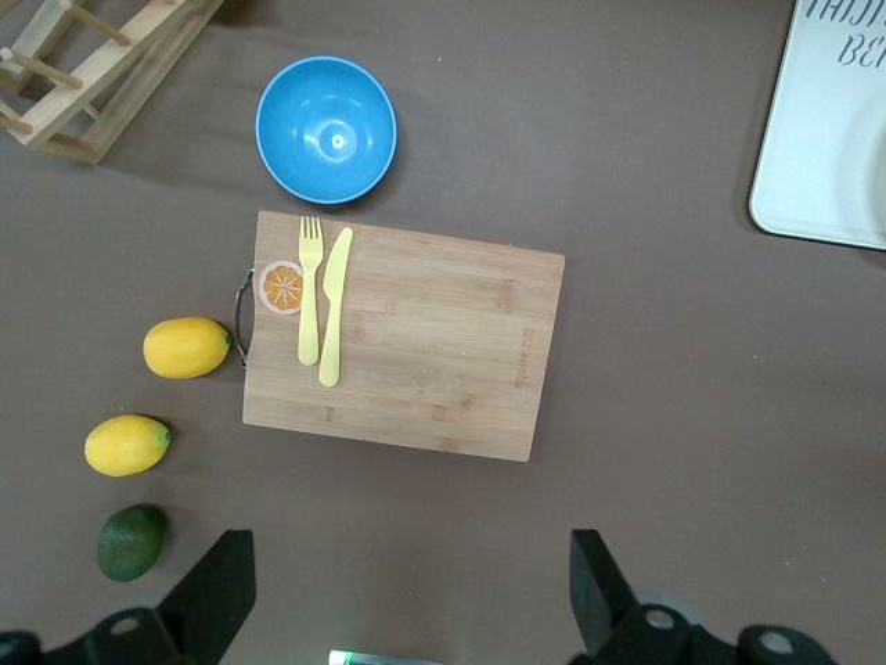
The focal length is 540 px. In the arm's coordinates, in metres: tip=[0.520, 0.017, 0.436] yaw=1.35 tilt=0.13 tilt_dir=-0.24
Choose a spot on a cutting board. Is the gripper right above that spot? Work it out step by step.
Cutting board: at (447, 317)
Going straight down, the gripper lands at: (438, 311)
Error right in the image ≈ 0.010 m
Error up in the image ≈ -0.008 m
Image right, in the arm's axes = (cos(yaw), sin(yaw)) = (cos(1.35), sin(1.35)) = (0.219, 0.976)
Image up, in the arm's axes = (-sin(yaw), cos(yaw)) = (-0.976, 0.219)
Move = error right × image right + error up × image up = 0.010 × (0.219, 0.976) + (-0.008) × (-0.976, 0.219) = (0.010, 0.008) m
New position = tip + move = (0.520, 0.017) + (0.010, 0.008) = (0.530, 0.025) m
Distance to move = √(0.010² + 0.008²) = 0.013 m
Lined up (within 0.02 m)? 0.013 < 0.02, so yes
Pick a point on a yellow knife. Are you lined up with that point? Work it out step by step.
Yellow knife: at (334, 280)
Going straight down, the gripper lands at: (438, 311)
Error right in the image ≈ -0.110 m
Error up in the image ≈ 0.036 m
Image right, in the arm's axes = (cos(yaw), sin(yaw)) = (cos(1.35), sin(1.35)) = (0.219, 0.976)
Image up, in the arm's axes = (-sin(yaw), cos(yaw)) = (-0.976, 0.219)
Move = error right × image right + error up × image up = -0.110 × (0.219, 0.976) + 0.036 × (-0.976, 0.219) = (-0.059, -0.099) m
New position = tip + move = (0.520, 0.017) + (-0.059, -0.099) = (0.461, -0.082) m
Distance to move = √((-0.059)² + (-0.099)²) = 0.115 m
Lined up (within 0.02 m)? 0.115 ≥ 0.02, so no
